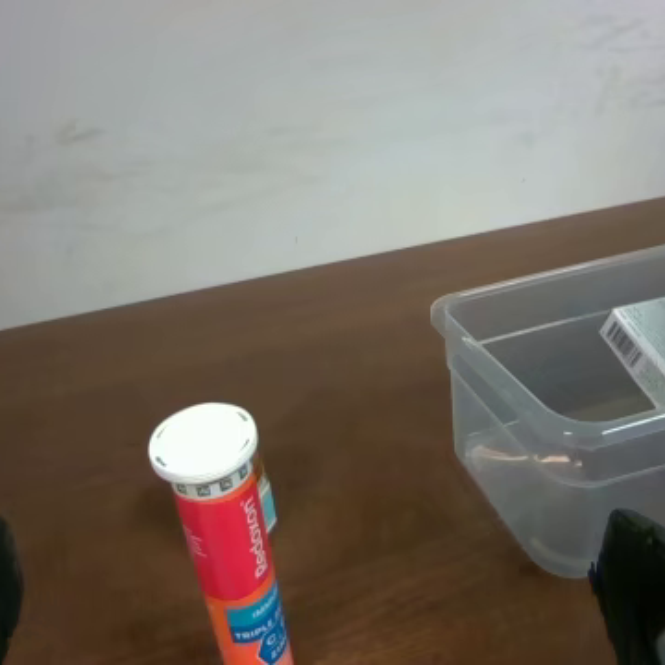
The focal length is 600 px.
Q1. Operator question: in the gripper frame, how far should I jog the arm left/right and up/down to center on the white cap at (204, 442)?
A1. Left by 0.033 meters, then down by 0.039 meters.

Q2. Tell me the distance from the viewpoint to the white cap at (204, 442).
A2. 0.185 meters.

